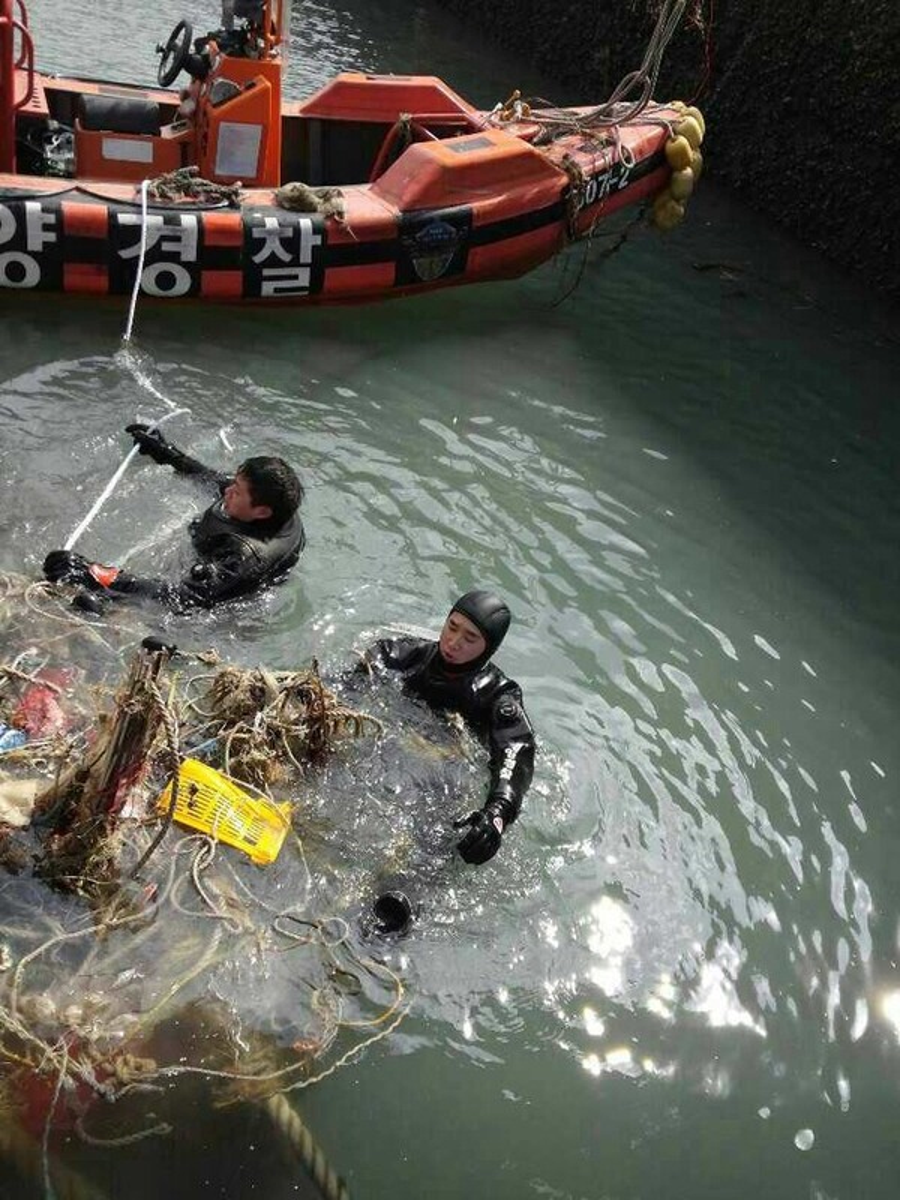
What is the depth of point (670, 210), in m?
9.62
